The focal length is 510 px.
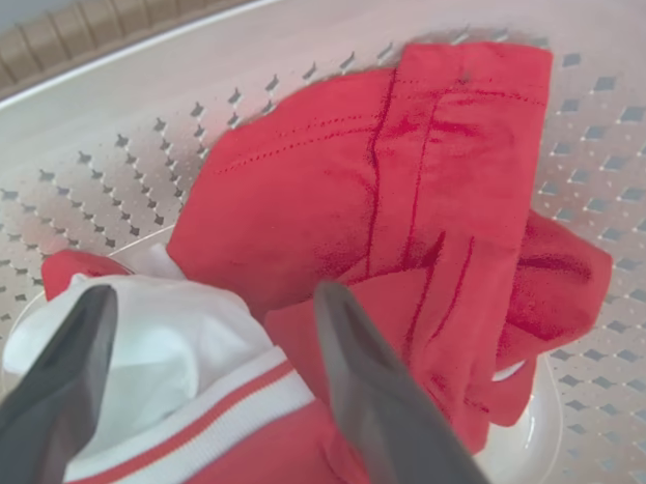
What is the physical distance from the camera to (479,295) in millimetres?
183

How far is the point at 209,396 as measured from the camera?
0.146 metres

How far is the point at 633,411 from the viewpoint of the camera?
239mm

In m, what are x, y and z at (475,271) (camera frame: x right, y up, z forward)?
(0.050, -0.010, 0.185)

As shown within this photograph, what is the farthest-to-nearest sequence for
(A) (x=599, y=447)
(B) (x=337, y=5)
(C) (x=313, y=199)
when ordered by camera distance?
1. (A) (x=599, y=447)
2. (C) (x=313, y=199)
3. (B) (x=337, y=5)

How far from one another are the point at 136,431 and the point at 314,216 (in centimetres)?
9.6

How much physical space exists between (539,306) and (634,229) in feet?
0.145

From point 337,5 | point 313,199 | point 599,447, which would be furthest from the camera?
point 599,447

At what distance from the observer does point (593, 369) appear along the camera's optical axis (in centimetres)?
25.2

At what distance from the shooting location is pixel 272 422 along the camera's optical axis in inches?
5.96

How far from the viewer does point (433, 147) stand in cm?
18.6

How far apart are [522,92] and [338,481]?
0.137 metres

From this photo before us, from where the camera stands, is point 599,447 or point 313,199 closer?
point 313,199

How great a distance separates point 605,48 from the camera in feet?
0.582

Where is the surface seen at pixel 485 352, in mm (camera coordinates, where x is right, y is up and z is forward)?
(57, -40, 194)

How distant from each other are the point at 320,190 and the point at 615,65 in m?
0.100

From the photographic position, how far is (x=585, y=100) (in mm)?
196

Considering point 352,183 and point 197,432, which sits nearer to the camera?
point 197,432

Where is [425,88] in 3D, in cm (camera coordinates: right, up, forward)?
(3.3, 5.1, 18.1)

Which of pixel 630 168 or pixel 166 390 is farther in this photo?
pixel 630 168

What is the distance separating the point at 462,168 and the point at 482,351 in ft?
0.213

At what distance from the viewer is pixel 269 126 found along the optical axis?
178 millimetres

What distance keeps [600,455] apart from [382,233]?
0.159m
